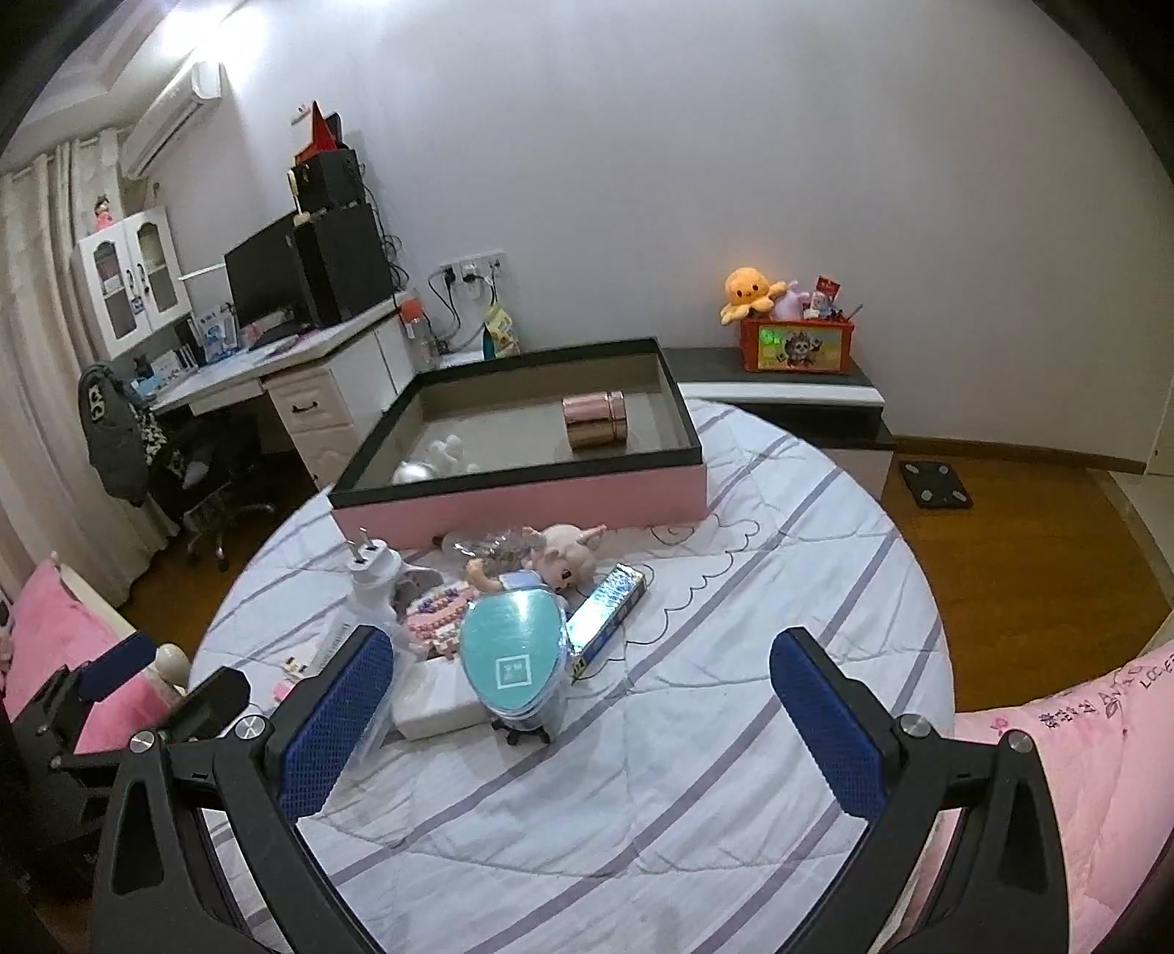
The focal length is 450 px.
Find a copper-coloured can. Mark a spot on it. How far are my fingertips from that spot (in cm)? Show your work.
Where the fingertips would meet: at (582, 627), depth ≈ 12.9 cm
Copper-coloured can: at (596, 419), depth ≈ 37.0 cm
Forward = object depth − fingertip depth = 37.0 − 12.9 = 24.1 cm
Right of the fingertips ≈ 1.4 cm
Down from the fingertips ≈ -10.6 cm
Distance = √(forward² + right² + down²) = √(24.1² + 1.4² + (-10.6)²) = 26.4 cm
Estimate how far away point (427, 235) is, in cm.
127.4
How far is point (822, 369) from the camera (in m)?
1.116
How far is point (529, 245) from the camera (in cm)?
126.0
